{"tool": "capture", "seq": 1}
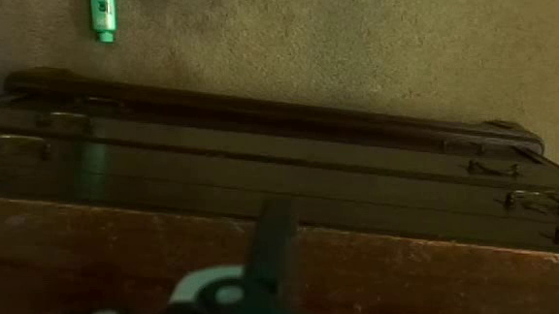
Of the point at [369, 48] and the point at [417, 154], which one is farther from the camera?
Probably the point at [369, 48].
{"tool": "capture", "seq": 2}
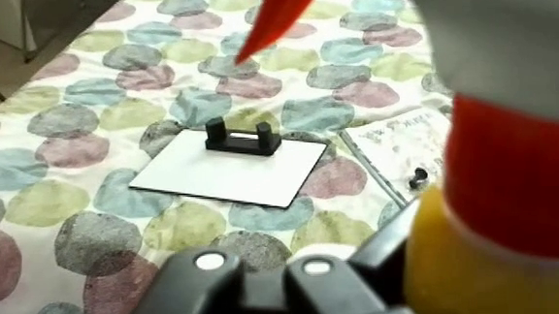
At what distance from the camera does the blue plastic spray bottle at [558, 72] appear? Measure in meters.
Looks like 0.08 metres.
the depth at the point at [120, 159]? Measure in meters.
The depth is 1.31 metres.
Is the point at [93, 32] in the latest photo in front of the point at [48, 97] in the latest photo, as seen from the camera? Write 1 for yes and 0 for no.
0
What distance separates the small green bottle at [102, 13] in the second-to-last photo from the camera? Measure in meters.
Maybe 1.26 metres.
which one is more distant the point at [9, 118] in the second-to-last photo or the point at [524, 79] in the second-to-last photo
The point at [524, 79] in the second-to-last photo.
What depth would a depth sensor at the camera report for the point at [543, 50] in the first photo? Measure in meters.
Approximately 1.25 metres.
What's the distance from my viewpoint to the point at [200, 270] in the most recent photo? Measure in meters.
Estimated at 0.13 metres.
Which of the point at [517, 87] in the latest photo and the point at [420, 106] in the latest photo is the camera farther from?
The point at [420, 106] in the latest photo is further.
